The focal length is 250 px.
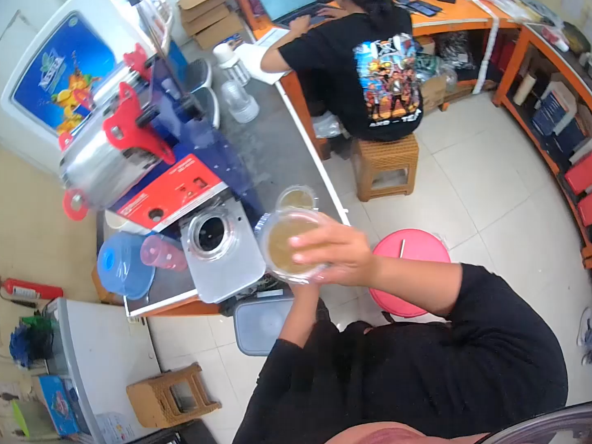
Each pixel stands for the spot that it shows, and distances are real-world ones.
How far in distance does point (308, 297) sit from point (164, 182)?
13.43 inches

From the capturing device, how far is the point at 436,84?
3.920 feet

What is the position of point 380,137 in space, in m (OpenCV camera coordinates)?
(0.381, -0.380, 1.045)

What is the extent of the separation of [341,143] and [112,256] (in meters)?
1.411

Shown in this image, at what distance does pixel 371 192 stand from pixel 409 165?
1.047ft

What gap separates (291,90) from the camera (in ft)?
3.283

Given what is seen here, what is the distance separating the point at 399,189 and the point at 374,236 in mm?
302

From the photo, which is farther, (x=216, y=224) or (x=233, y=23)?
(x=233, y=23)

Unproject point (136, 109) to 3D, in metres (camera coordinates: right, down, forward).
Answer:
(-0.239, -0.167, 0.293)

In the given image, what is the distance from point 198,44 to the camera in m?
1.050

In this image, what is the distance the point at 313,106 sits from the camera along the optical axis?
53.35 inches

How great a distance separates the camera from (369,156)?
1091mm

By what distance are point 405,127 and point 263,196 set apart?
2.356ft

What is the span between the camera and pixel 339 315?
3.952 ft

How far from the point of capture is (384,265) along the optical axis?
1.124ft

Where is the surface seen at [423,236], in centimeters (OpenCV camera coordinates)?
(49.4, 5.7, 88.9)

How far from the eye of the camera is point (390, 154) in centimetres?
107.1

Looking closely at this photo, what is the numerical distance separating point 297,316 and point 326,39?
2.867 ft

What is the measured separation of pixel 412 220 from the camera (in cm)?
135.2
